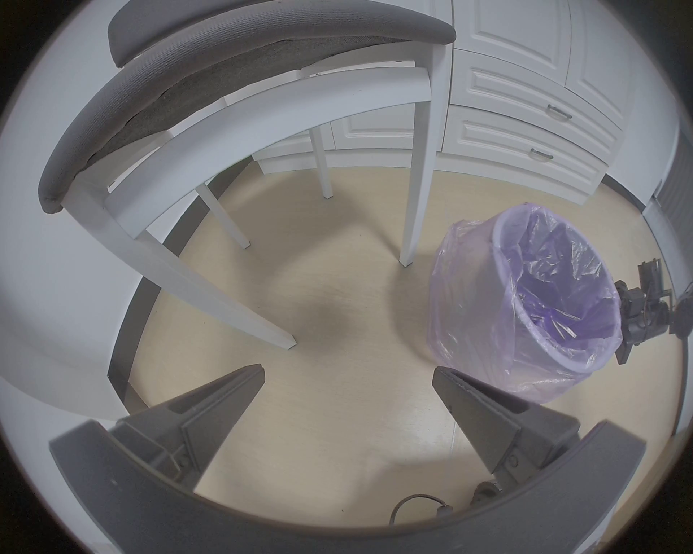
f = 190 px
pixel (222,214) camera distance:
44.3 cm
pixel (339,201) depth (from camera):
60.6 cm
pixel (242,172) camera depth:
88.9 cm
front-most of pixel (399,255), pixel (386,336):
pixel (386,336)
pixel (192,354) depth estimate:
40.5 cm
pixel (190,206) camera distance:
63.1 cm
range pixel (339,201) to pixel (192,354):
65.2 cm
